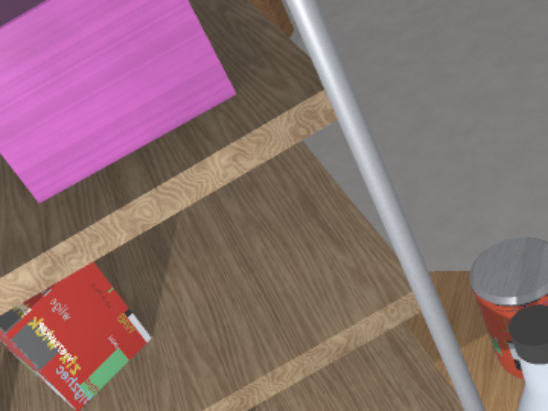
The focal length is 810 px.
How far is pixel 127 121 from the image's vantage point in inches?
15.07

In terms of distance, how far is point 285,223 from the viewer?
0.530 metres

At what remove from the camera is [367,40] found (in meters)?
2.793

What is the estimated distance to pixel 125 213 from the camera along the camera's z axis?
36.0 cm

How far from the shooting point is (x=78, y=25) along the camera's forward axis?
1.161 feet

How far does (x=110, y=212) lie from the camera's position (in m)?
0.359

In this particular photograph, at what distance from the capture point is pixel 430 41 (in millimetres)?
2621

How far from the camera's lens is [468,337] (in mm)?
771
